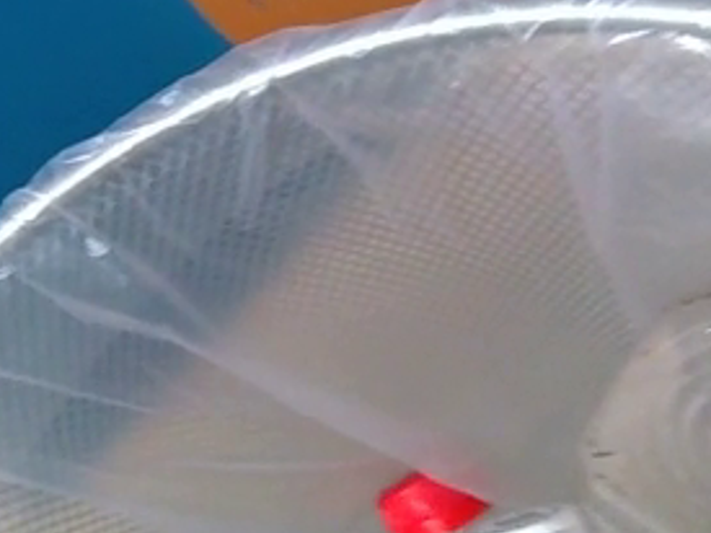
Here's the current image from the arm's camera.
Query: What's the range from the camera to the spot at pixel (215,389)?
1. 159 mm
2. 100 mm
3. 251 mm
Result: 3.
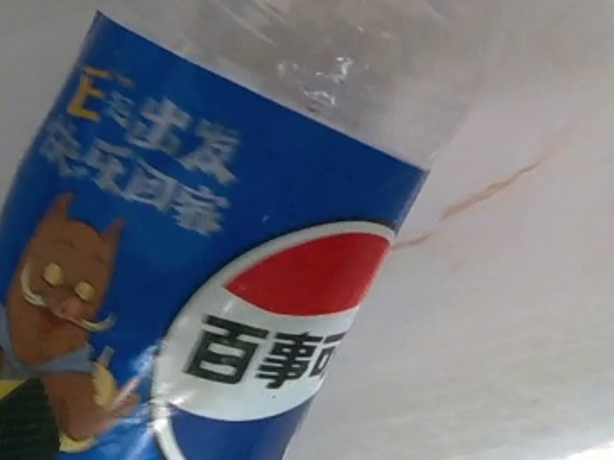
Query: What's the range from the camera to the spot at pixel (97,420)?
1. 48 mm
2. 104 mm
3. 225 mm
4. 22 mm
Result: 2.
